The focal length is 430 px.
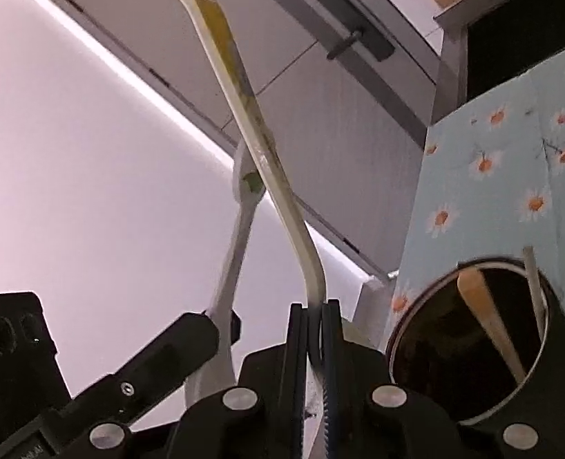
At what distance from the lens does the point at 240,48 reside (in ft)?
4.424

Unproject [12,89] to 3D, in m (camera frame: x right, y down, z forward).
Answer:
(-1.012, -0.500, 1.277)

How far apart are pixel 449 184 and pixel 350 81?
0.832m

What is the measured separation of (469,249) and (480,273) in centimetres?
27.0

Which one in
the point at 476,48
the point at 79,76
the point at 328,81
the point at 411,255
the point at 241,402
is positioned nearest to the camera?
the point at 241,402

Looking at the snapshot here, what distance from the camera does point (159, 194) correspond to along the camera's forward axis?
1.555 metres

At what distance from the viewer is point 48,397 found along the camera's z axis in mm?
197

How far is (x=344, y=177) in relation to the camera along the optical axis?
164.1cm

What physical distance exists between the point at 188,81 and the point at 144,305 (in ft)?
2.745

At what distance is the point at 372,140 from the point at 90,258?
3.488ft

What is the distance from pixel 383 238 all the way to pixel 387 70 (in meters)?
0.817

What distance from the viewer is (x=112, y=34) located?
1.450 metres

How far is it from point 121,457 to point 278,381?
0.039 meters

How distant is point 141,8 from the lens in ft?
4.348

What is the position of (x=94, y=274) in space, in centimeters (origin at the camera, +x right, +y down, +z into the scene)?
(-63.7, 15.4, 133.2)

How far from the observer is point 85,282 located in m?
1.306

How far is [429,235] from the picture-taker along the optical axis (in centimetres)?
54.9

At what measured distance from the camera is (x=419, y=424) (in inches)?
2.77

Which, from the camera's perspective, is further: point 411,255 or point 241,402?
point 411,255

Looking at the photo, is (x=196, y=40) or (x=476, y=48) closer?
(x=476, y=48)

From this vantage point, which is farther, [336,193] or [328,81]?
[336,193]

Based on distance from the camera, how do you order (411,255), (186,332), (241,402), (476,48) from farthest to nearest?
(476,48) → (411,255) → (186,332) → (241,402)

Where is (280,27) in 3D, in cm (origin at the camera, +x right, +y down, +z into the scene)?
(-1.4, -63.5, 123.7)
